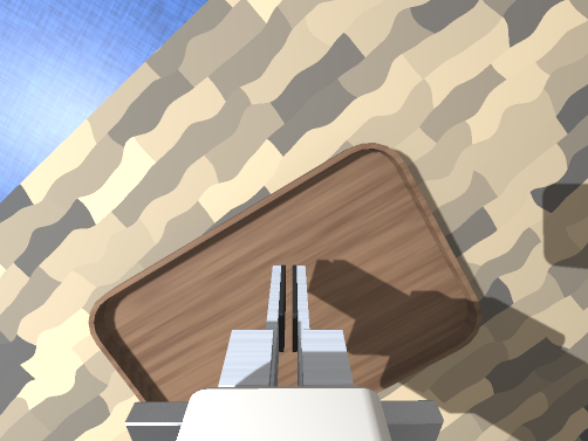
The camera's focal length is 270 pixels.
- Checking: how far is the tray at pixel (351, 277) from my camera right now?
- 16.9 centimeters
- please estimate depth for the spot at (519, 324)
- 17.8 centimeters
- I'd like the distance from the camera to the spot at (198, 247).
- 16.6 centimeters
